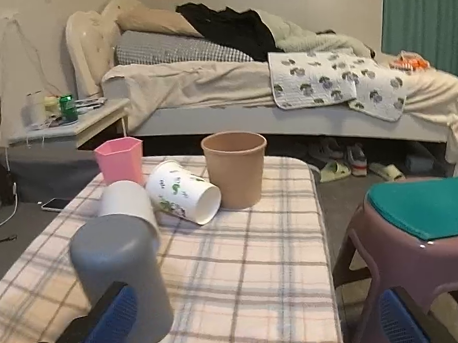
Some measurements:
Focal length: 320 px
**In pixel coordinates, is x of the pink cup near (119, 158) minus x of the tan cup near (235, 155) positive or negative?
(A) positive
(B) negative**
(B)

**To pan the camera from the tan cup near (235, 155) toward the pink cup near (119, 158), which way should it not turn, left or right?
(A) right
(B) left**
(A)

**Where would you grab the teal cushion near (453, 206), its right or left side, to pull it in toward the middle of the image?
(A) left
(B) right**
(A)

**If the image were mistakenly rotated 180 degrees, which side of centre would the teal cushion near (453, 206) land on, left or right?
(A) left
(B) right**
(A)

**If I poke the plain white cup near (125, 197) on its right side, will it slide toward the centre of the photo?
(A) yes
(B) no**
(B)

